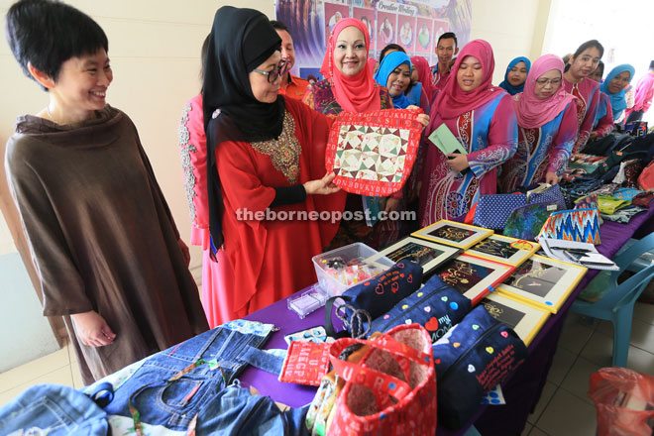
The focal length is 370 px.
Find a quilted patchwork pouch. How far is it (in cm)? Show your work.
Location: (373, 151)
Edges: (334, 172), (420, 124)
Apparent size = sqrt((420 - 334)^2 + (172 - 124)^2) = 98 px
True size ≈ 38.0 cm
Distance from the camera = focal length * true size / apparent size = 370 * 38.0 / 98 = 143.5 cm
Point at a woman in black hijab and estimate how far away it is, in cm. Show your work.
Location: (263, 166)
Edges: (242, 9), (280, 297)
Apparent size = sqrt((280 - 242)^2 + (297 - 9)^2) = 290 px
True size ≈ 106.6 cm
Distance from the camera = focal length * true size / apparent size = 370 * 106.6 / 290 = 136.0 cm
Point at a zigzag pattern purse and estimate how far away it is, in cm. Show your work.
Location: (574, 226)
Edges: (543, 226), (599, 225)
Apparent size = sqrt((599 - 543)^2 + (226 - 225)^2) = 56 px
True size ≈ 22.1 cm
Distance from the camera = focal length * true size / apparent size = 370 * 22.1 / 56 = 146.0 cm
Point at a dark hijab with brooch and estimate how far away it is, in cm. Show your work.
Location: (236, 93)
Edges: (214, 252), (246, 10)
Apparent size = sqrt((246 - 214)^2 + (252 - 10)^2) = 244 px
True size ≈ 81.1 cm
Distance from the camera = focal length * true size / apparent size = 370 * 81.1 / 244 = 123.0 cm
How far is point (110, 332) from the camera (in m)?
1.199
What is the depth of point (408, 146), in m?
1.392
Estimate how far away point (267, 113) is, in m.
1.331
